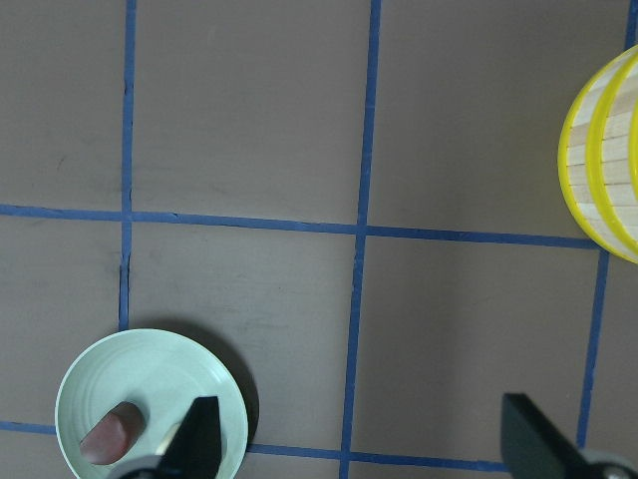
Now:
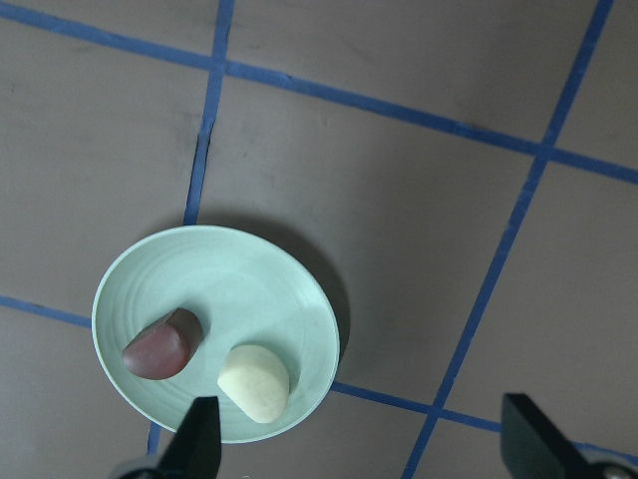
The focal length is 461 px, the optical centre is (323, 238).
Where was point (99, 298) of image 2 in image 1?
[59, 403]
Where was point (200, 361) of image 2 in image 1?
[147, 446]
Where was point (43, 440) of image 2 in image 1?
out of view
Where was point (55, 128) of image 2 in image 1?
[21, 280]
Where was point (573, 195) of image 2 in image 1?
[393, 256]
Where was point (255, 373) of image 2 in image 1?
hidden
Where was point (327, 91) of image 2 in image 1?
[202, 219]
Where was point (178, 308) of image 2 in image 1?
[122, 402]
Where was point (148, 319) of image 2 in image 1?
[100, 416]
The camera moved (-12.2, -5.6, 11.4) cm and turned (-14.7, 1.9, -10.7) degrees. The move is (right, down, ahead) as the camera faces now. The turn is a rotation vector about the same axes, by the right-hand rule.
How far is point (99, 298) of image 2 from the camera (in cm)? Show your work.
Same point in image 1: (59, 403)
Lens distortion: small
With the camera's turn undone = (59, 403) rotated by (14.7, -1.9, 10.7) degrees = (35, 230)
Parallax in y = 230 - 298 = -68 px
Pixels from centre = 230 - 238 = -8 px
Depth = (focal length * move down - pixels from centre * move ahead) / parallax = (461 * (-5.6) - (-8) * 11.4) / (-68) = (-2581.6 - (-91.2)) / (-68) = -2490.4 / (-68) = 36.6 cm
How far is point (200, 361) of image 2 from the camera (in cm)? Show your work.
Same point in image 1: (147, 446)
Lens distortion: small
With the camera's turn undone = (147, 446) rotated by (14.7, -1.9, 10.7) degrees = (119, 284)
Parallax in x = 119 - 200 = -81 px
Pixels from centre = 119 - 323 = -204 px
Depth = (focal length * move right - pixels from centre * move ahead) / parallax = (461 * (-12.2) - (-204) * 11.4) / (-81) = (-5624.2 - (-2325.6)) / (-81) = -3298.6 / (-81) = 40.7 cm
